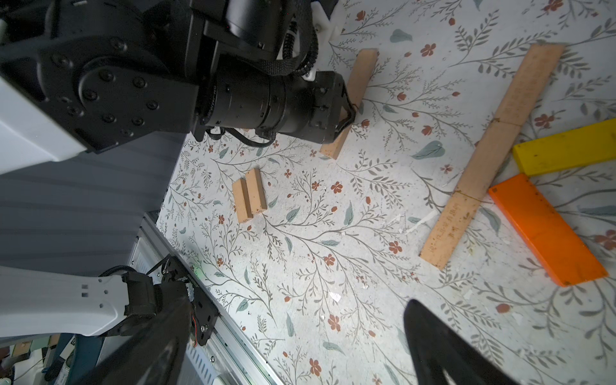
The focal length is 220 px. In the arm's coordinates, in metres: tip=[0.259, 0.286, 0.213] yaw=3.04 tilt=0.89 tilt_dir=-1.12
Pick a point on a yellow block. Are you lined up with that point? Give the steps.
Yellow block: at (552, 151)
Going straight down, the gripper lands at: (390, 273)
Gap right in the image ≈ 0.150 m
Gap up in the image ≈ 0.105 m
Image right, in the arm's axes = (cos(yaw), sin(yaw)) = (cos(3.04), sin(3.04)) = (-0.995, 0.101)
Image up, in the arm's axes = (-sin(yaw), cos(yaw)) = (-0.101, -0.995)
Move = gap right · image right + gap up · image up = 0.150 · (-0.995, 0.101) + 0.105 · (-0.101, -0.995) = (-0.160, -0.089) m
Goal = tip + move = (0.259, 0.286) + (-0.160, -0.089) = (0.099, 0.197) m
Distance to move = √((-0.160)² + (-0.089)²) = 0.183 m
Lined up (within 0.02 m)? 0.183 ≥ 0.02, so no
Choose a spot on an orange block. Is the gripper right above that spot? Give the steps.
Orange block: at (531, 218)
Going straight down, the gripper lands at: (390, 273)
Gap right in the image ≈ 0.126 m
Gap up in the image ≈ 0.051 m
Image right, in the arm's axes = (cos(yaw), sin(yaw)) = (cos(3.04), sin(3.04)) = (-0.995, 0.101)
Image up, in the arm's axes = (-sin(yaw), cos(yaw)) = (-0.101, -0.995)
Move = gap right · image right + gap up · image up = 0.126 · (-0.995, 0.101) + 0.051 · (-0.101, -0.995) = (-0.131, -0.038) m
Goal = tip + move = (0.259, 0.286) + (-0.131, -0.038) = (0.128, 0.248) m
Distance to move = √((-0.131)² + (-0.038)²) = 0.136 m
Lined up (within 0.02 m)? 0.136 ≥ 0.02, so no
